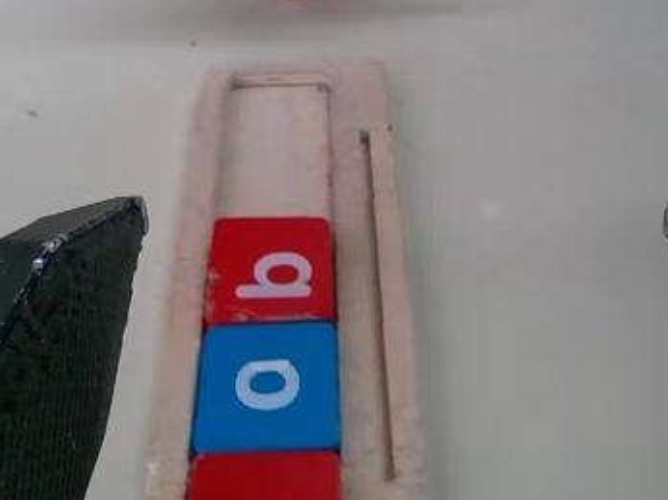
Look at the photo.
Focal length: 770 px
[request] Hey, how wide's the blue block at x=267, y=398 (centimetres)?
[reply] 3.1
